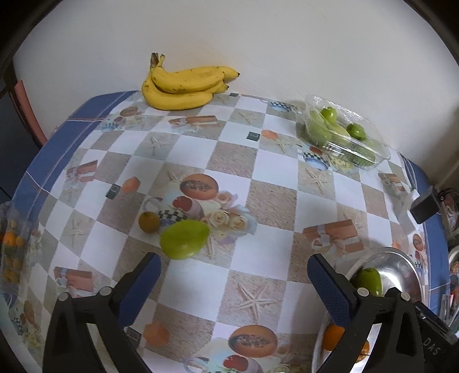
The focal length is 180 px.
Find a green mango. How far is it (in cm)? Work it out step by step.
Location: (184, 239)
Edges: (177, 222), (193, 256)
Apparent size = sqrt((193 - 177)^2 + (256 - 222)^2) = 38 px
Physical size: about 3.8 cm
Distance from the camera = focal length * physical size / apparent size = 180 * 3.8 / 38 = 18.0 cm
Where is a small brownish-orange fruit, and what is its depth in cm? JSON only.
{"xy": [149, 221], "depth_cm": 18.3}
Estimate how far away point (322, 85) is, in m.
0.30
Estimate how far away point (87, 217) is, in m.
0.20
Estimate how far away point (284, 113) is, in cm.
34.2
